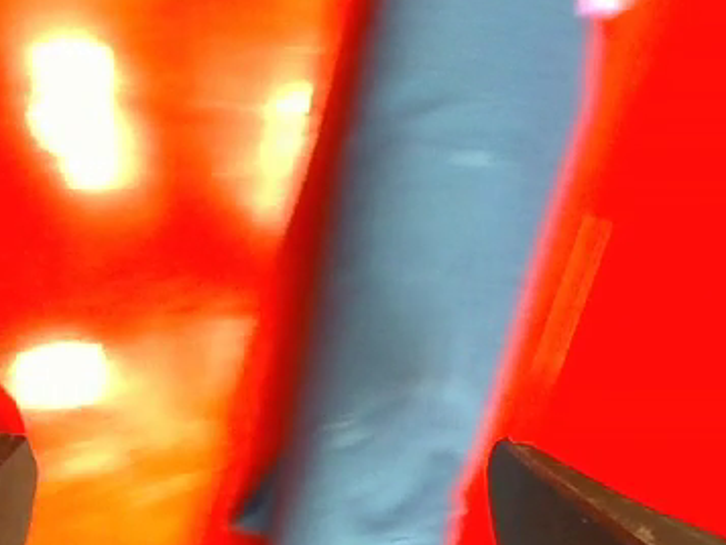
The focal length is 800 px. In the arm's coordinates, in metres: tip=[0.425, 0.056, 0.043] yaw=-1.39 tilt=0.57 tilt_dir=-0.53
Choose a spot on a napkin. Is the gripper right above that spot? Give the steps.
Napkin: at (440, 271)
Going straight down, the gripper lands at: (215, 393)
Gap right in the picture ≈ 0.039 m
Gap up in the picture ≈ 0.028 m
Picture right, in the arm's axes = (cos(yaw), sin(yaw)) = (cos(-1.39), sin(-1.39)) = (0.180, -0.984)
Picture up, in the arm's axes = (-sin(yaw), cos(yaw)) = (0.984, 0.180)
Move = gap right × picture right + gap up × picture up = 0.039 × (0.180, -0.984) + 0.028 × (0.984, 0.180) = (0.035, -0.033) m
Goal = tip + move = (0.425, 0.056) + (0.035, -0.033) = (0.460, 0.023) m
Length of the move = √(0.035² + (-0.033)²) = 0.048 m
Lined up (within 0.02 m)? 0.048 ≥ 0.02, so no
